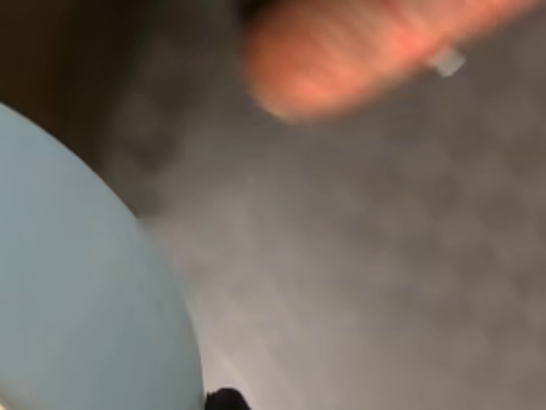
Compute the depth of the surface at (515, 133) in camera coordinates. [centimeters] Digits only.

17.8

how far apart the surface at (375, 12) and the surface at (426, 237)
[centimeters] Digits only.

7.4

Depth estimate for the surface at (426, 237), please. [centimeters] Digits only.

18.8

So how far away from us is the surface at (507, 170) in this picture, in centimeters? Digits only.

18.2

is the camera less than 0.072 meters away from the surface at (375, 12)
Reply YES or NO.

NO

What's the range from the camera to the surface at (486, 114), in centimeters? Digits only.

17.5

